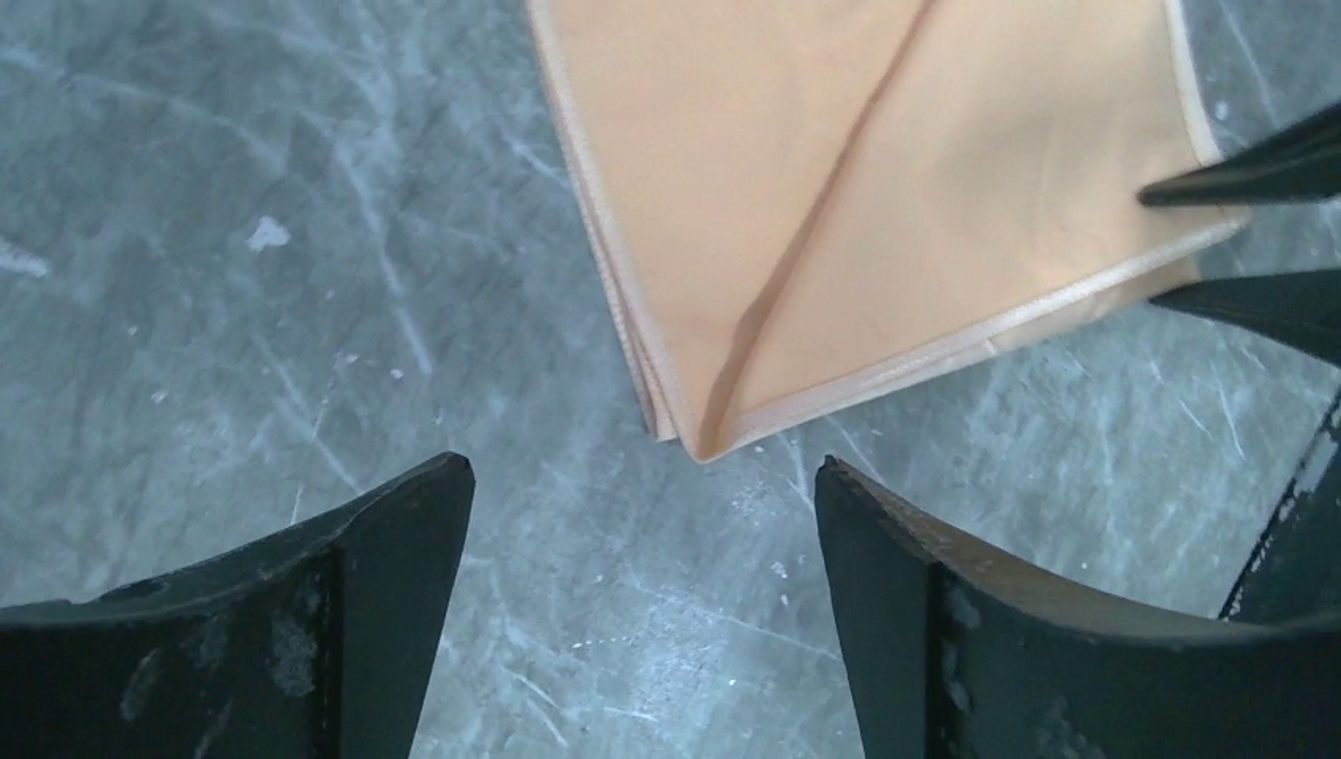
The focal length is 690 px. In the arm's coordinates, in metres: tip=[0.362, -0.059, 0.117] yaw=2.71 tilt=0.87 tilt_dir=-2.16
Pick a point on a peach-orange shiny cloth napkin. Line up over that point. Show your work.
Peach-orange shiny cloth napkin: at (864, 165)
Going straight down, the gripper lands at: (600, 420)
Offset right in the picture ~ 0.103 m
Offset up in the picture ~ 0.101 m
Picture right, in the arm's axes = (cos(yaw), sin(yaw)) = (cos(2.71), sin(2.71)) = (-0.908, 0.418)
Picture up, in the arm's axes = (-sin(yaw), cos(yaw)) = (-0.418, -0.908)
Move = offset right * picture right + offset up * picture up = 0.103 * (-0.908, 0.418) + 0.101 * (-0.418, -0.908) = (-0.136, -0.049) m
Goal = tip + move = (0.362, -0.059) + (-0.136, -0.049) = (0.226, -0.108) m
Length of the move = sqrt((-0.136)**2 + (-0.049)**2) = 0.145 m
Already lined up (within 0.02 m)? 0.145 >= 0.02, so no
